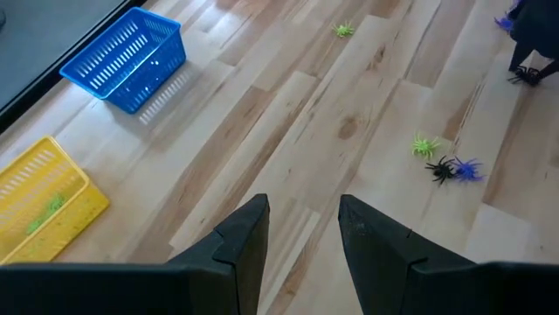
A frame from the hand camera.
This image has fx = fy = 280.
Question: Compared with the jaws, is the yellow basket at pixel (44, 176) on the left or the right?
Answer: Left

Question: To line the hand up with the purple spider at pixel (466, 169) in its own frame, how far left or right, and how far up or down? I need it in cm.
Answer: Right: 18.7 cm / down: 5.6 cm

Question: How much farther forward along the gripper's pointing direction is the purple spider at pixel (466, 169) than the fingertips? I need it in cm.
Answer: 18.1 cm

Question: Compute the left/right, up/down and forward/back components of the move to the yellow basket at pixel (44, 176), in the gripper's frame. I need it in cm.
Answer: Left: 31.3 cm / down: 8.6 cm / forward: 22.9 cm

